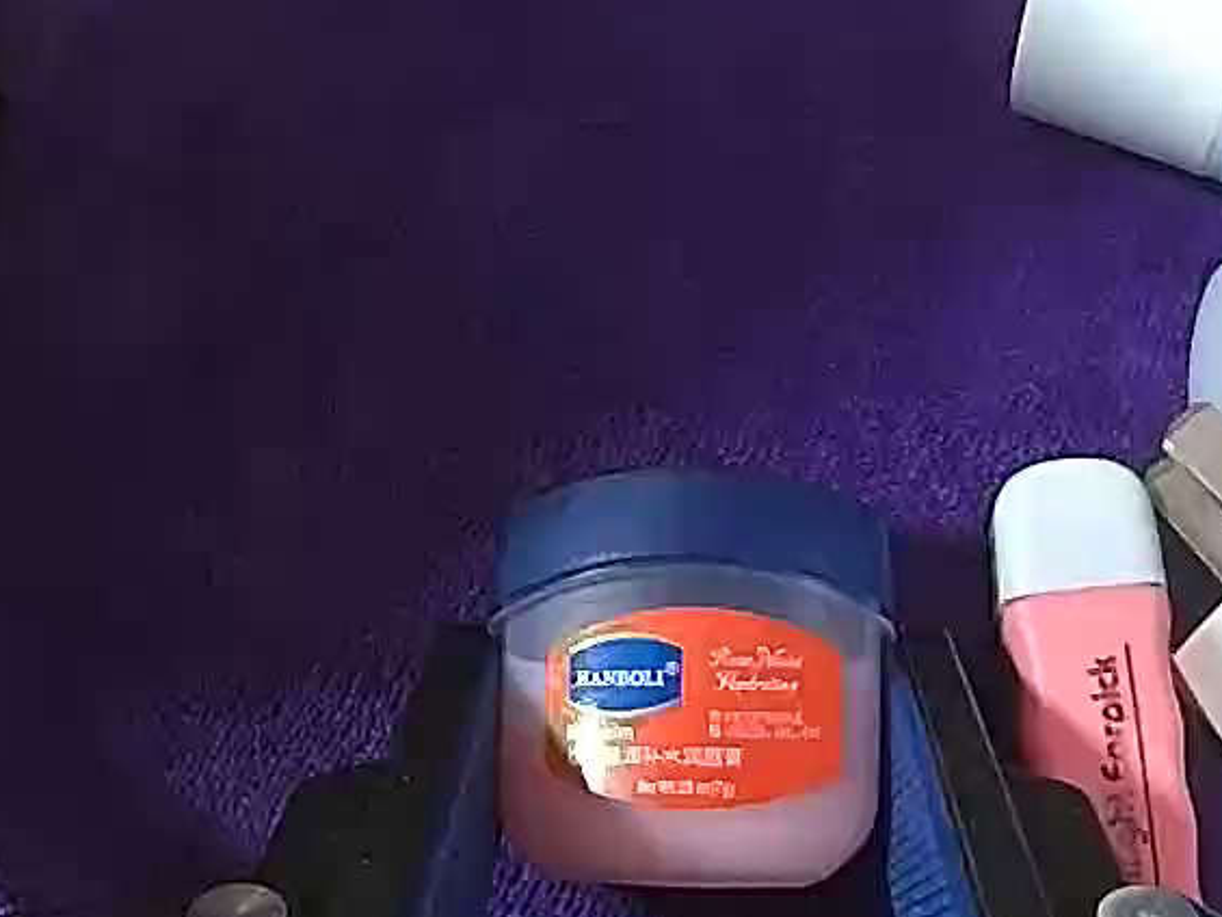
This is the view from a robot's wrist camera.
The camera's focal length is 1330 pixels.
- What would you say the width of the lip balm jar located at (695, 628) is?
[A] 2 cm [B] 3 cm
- B
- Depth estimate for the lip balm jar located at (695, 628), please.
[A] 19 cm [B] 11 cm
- B
